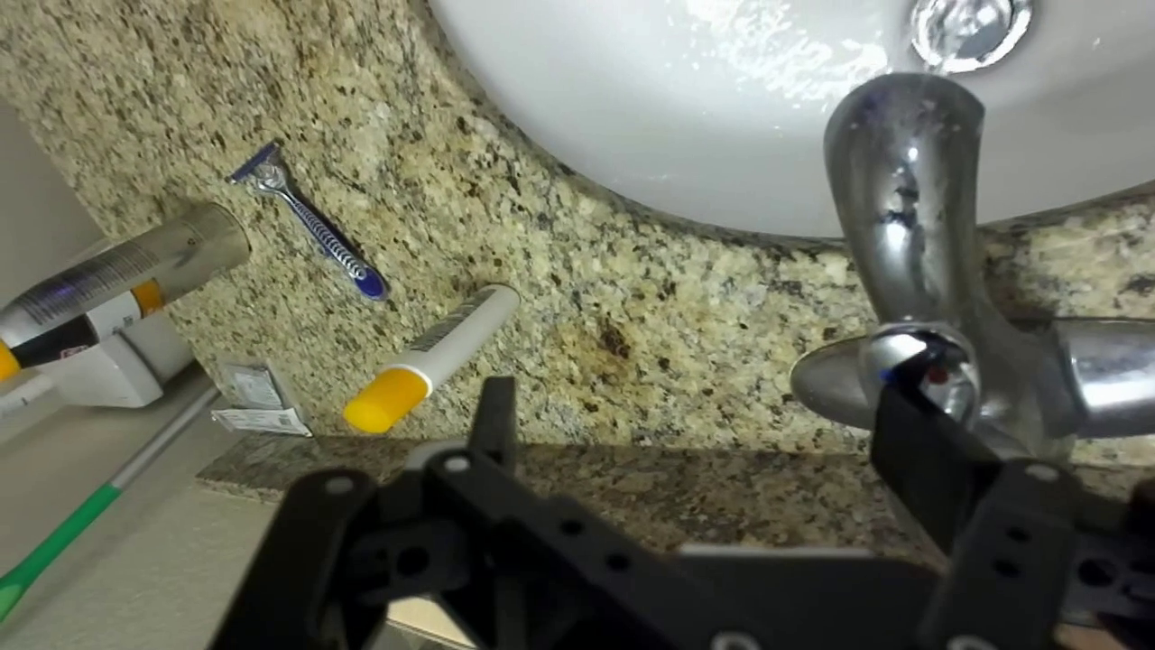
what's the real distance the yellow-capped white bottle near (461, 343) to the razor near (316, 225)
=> 16.9 centimeters.
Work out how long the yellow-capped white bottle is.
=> 11.8 centimeters.
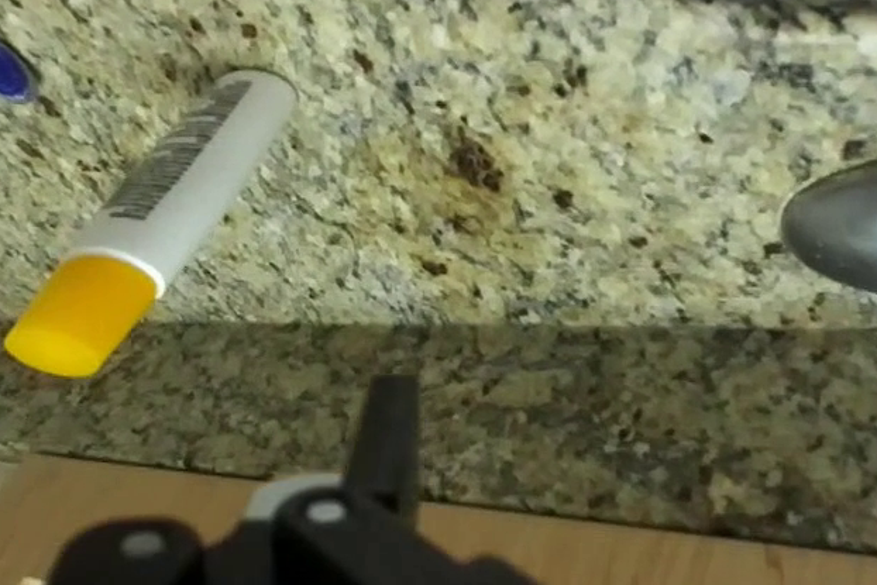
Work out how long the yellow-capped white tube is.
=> 11.7 centimeters.
